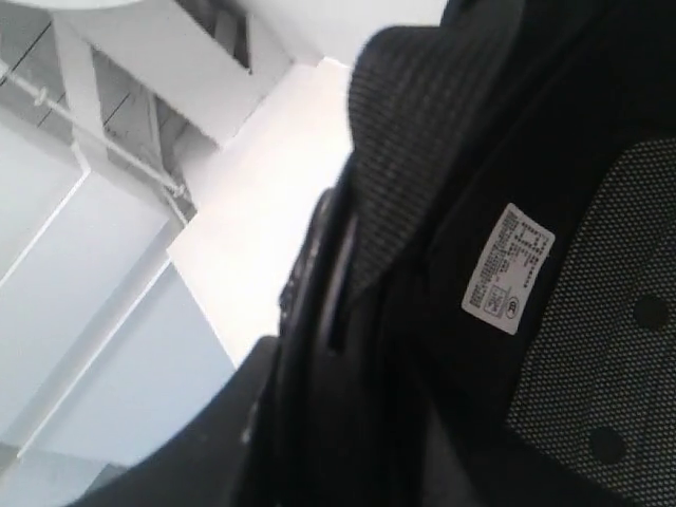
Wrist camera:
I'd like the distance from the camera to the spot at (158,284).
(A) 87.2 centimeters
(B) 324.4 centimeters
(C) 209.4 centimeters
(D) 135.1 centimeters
C
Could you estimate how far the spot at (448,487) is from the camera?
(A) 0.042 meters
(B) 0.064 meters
B
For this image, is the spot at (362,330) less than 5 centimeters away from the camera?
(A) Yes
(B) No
B
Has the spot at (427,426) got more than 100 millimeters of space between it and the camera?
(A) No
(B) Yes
A
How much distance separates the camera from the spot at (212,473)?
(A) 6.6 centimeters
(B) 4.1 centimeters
A
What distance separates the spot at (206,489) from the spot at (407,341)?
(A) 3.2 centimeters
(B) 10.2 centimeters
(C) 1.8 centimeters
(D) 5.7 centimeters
D
